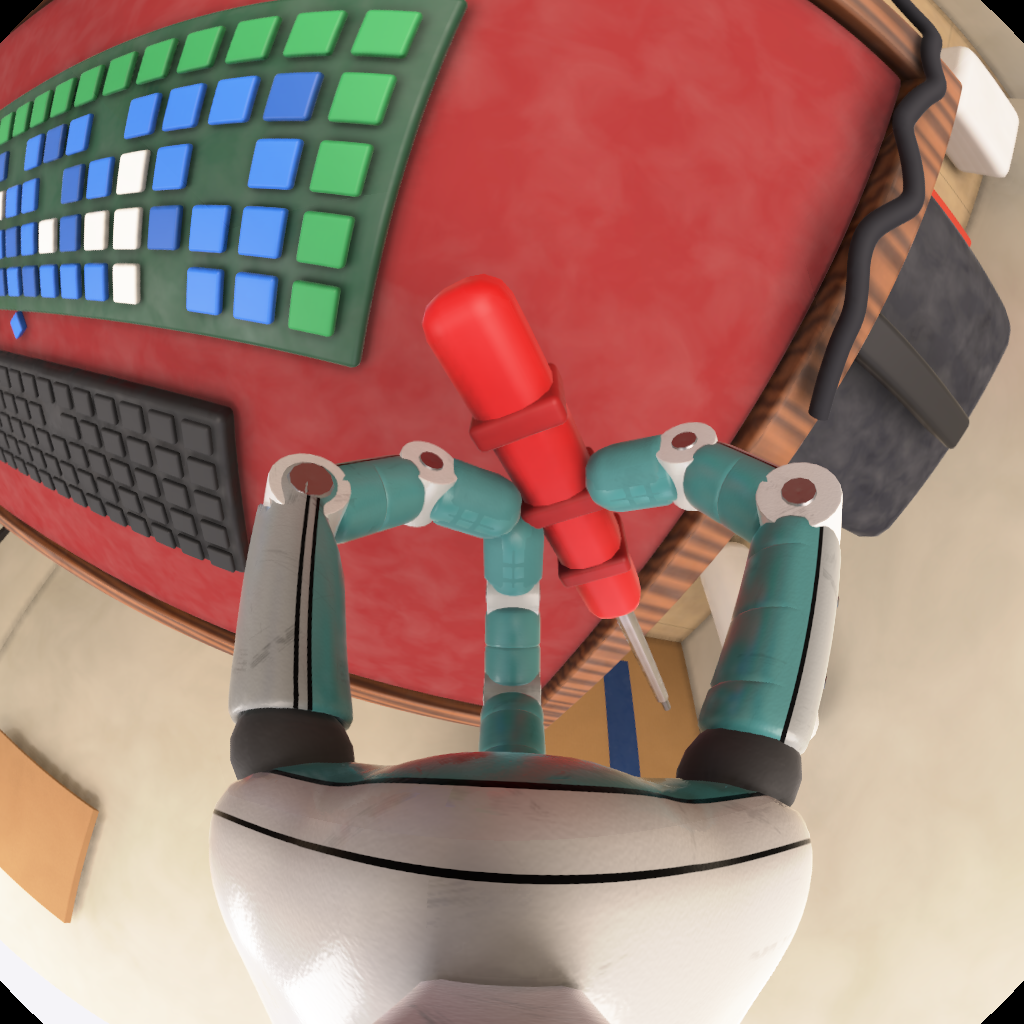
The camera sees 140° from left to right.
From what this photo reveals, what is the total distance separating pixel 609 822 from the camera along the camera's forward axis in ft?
0.082

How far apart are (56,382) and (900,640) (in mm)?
1632

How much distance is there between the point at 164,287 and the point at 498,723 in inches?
14.22

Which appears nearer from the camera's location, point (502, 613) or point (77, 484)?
point (502, 613)

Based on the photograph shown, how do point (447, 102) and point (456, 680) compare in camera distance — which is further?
point (456, 680)

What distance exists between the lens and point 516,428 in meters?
0.097

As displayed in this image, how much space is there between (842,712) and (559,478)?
129.4cm

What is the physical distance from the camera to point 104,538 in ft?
1.369

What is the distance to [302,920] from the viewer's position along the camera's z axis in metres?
0.020

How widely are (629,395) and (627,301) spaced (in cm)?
6.6

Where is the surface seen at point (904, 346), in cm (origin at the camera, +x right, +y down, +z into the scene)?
(35.5, -15.0, 23.8)

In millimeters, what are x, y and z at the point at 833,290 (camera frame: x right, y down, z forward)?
(216, -149, 195)

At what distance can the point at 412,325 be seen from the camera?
249 millimetres

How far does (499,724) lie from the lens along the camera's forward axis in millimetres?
107

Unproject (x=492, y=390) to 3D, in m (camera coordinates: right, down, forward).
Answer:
(-0.004, -0.027, 0.092)

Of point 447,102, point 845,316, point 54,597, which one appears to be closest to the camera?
point 447,102

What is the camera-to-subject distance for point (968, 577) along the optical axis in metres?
0.558

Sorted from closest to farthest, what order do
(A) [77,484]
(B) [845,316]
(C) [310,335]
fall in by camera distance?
(B) [845,316] < (C) [310,335] < (A) [77,484]

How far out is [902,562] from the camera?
0.778 metres

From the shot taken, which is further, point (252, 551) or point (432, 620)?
point (432, 620)

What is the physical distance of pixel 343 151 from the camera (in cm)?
15.9

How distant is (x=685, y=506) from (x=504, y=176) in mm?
216

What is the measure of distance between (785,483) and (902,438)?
52.7 centimetres
